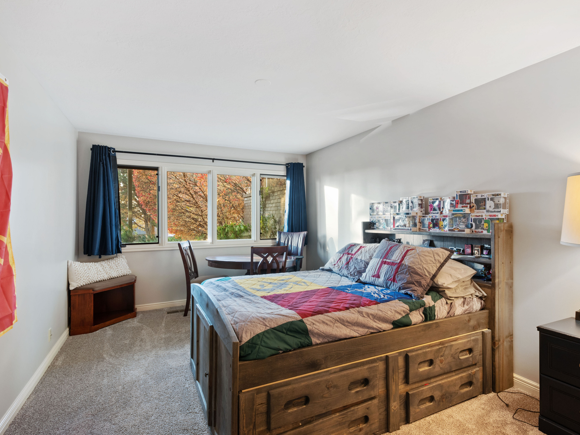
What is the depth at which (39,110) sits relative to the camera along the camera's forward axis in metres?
2.64

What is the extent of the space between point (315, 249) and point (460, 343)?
3074 mm

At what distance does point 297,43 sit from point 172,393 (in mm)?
2580

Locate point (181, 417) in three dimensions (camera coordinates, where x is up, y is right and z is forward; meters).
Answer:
(-1.30, -0.70, 2.11)

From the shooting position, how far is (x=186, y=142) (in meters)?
4.66

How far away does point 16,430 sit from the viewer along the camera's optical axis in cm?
200

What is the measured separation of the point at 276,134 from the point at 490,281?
2909 mm

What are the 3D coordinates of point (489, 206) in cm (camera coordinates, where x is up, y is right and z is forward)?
(8, 155, 245)

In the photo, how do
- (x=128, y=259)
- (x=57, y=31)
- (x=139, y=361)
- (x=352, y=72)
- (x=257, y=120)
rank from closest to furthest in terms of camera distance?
(x=57, y=31), (x=352, y=72), (x=139, y=361), (x=257, y=120), (x=128, y=259)

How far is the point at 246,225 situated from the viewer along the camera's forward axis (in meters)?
5.20

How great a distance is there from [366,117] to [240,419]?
3015 mm

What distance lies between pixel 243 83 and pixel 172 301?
10.9 feet

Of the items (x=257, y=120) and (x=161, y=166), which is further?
(x=161, y=166)

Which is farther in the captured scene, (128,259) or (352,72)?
(128,259)

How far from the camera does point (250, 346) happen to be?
63.7 inches

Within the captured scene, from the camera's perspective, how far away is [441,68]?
7.59ft

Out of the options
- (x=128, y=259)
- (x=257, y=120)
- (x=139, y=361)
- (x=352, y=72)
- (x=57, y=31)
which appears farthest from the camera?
(x=128, y=259)

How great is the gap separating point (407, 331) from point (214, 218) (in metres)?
3.49

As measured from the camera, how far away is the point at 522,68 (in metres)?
2.31

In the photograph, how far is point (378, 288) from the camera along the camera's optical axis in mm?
2566

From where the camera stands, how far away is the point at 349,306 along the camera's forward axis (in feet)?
6.78

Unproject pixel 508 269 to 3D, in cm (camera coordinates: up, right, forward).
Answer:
(-40, 166, 239)
